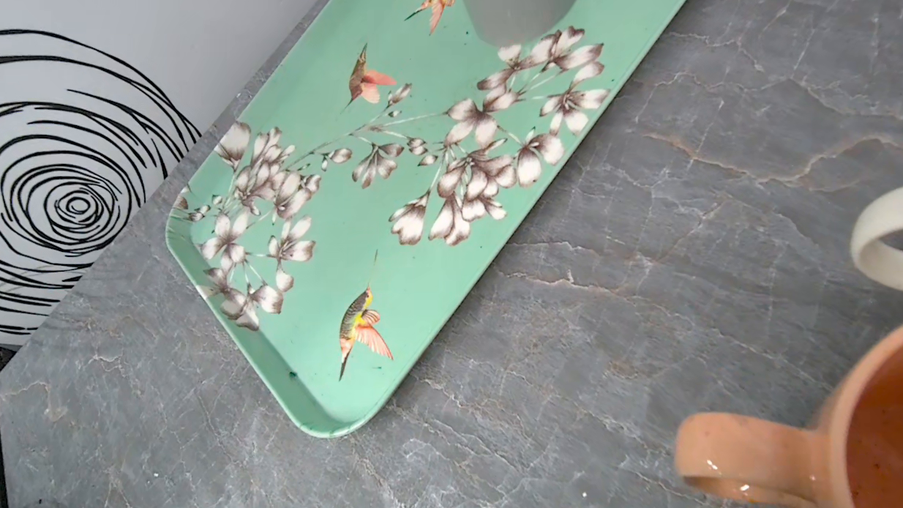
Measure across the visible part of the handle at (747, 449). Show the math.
Actual span: about 2.4 cm
Edges: (740, 499), (753, 418)
Span in the image = sqrt((753 - 740)^2 + (499 - 418)^2) = 82 px
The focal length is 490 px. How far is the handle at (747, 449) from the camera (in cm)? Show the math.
Depth = focal length * actual span / span in the image = 490 * 2.4 / 82 = 14.3 cm
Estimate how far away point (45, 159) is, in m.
0.50
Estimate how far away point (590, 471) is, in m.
0.23
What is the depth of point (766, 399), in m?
0.21
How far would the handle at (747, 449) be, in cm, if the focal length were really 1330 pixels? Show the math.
Depth = focal length * actual span / span in the image = 1330 * 2.4 / 82 = 38.9 cm
